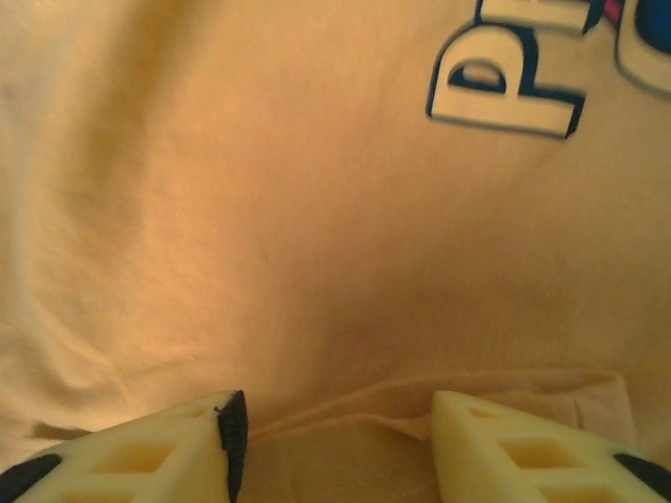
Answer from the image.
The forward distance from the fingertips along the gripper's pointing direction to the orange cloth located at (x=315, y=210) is 3.9 cm.
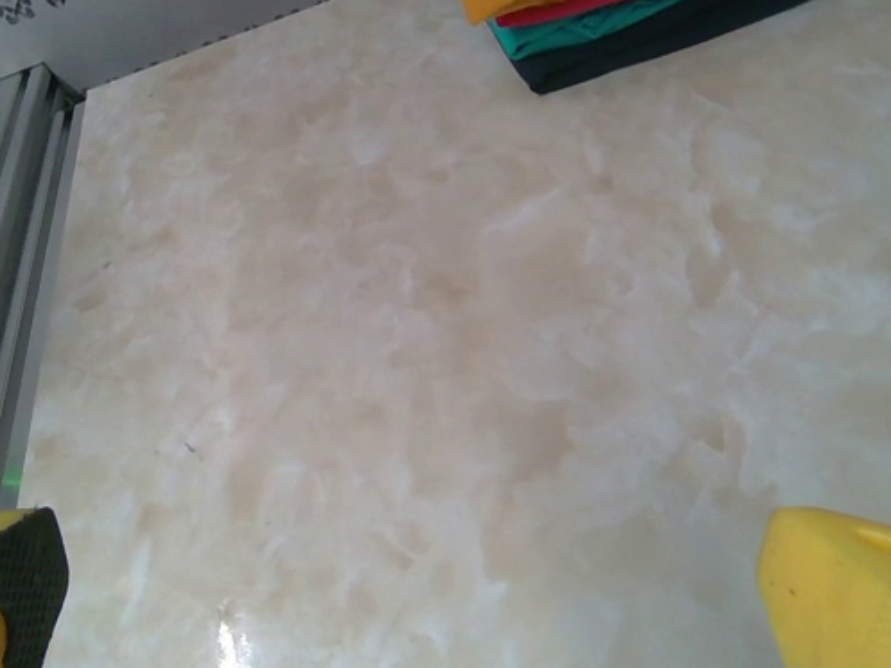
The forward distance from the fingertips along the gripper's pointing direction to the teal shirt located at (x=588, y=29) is 29.1 cm.
